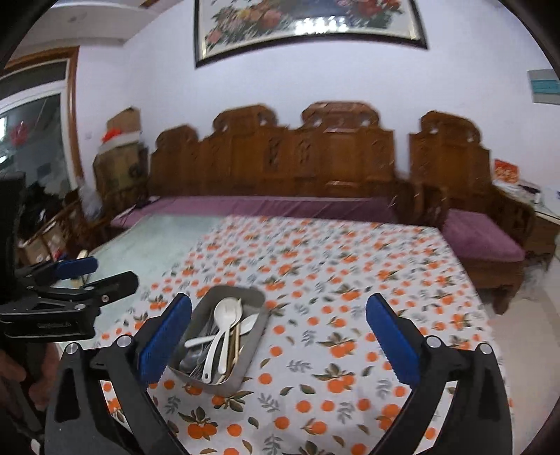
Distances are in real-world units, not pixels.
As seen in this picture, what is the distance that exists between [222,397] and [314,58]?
169.7 centimetres

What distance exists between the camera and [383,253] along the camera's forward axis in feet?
1.831

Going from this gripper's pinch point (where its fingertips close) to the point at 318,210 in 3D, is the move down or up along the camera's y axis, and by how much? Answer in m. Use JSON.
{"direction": "up", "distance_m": 0.180}

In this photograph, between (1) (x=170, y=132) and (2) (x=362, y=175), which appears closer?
(2) (x=362, y=175)

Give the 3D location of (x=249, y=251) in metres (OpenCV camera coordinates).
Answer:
(-0.087, 0.044, 0.631)

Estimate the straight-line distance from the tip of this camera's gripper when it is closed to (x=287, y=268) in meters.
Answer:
0.415

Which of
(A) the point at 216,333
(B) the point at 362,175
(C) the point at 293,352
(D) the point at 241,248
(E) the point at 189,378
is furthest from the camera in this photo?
(B) the point at 362,175

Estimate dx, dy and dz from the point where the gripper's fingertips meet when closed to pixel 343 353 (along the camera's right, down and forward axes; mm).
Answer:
(106, 159, 182)

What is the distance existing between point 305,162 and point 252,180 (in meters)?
0.397

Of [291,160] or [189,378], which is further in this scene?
[291,160]

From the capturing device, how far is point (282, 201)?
1.321 metres

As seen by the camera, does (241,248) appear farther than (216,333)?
Yes

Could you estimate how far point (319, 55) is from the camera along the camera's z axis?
1.059 metres

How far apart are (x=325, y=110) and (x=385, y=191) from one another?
655mm

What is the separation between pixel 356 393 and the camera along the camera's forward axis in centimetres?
24.1

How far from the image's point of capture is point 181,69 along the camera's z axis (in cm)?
134.0

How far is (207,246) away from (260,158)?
37.98 inches

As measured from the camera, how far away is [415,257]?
52.3 centimetres

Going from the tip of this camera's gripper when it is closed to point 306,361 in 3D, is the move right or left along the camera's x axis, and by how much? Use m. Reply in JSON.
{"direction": "right", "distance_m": 0.044}

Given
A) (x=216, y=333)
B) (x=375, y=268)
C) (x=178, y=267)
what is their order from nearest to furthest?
1. (x=216, y=333)
2. (x=375, y=268)
3. (x=178, y=267)

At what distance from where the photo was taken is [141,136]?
177.0 centimetres

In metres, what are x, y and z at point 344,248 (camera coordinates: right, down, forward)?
(0.189, 0.036, 0.603)

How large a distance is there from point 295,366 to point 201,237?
571 mm

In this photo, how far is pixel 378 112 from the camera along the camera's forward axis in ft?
3.678

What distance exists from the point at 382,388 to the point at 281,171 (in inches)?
53.50

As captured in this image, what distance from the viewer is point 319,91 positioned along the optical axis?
46.68 inches

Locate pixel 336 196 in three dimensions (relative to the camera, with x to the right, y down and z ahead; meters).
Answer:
(0.371, -0.257, 1.331)
